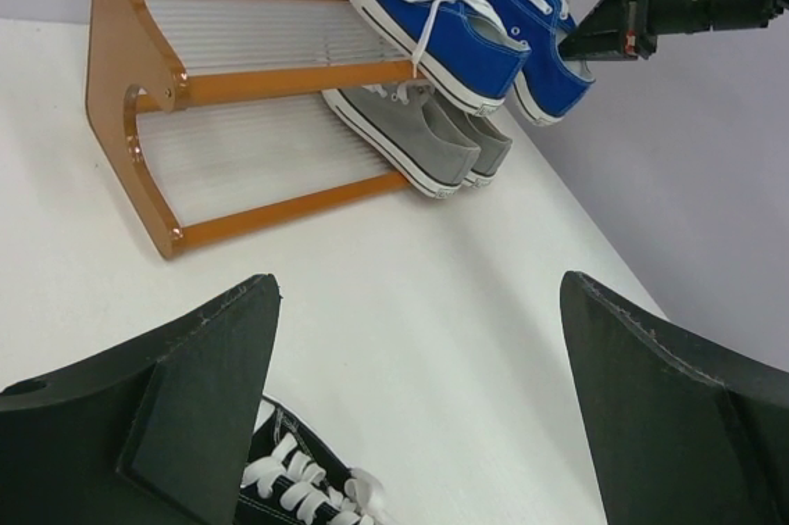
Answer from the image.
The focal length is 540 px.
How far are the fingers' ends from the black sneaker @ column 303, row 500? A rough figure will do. Approx. 10 inches
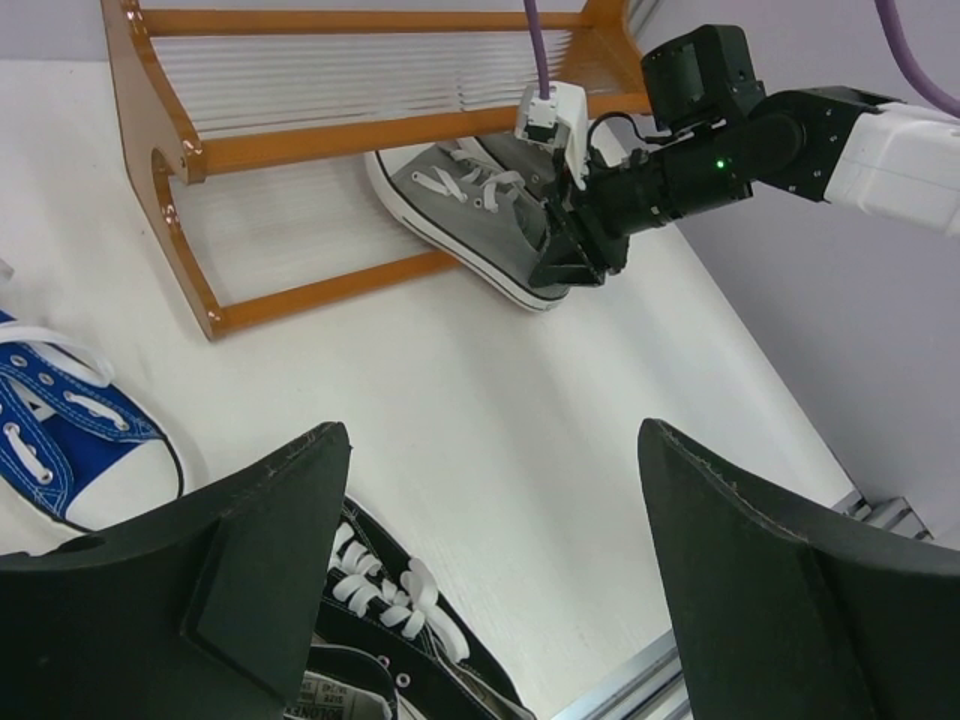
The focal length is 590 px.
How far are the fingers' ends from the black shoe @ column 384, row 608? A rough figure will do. Approx. 10 inches
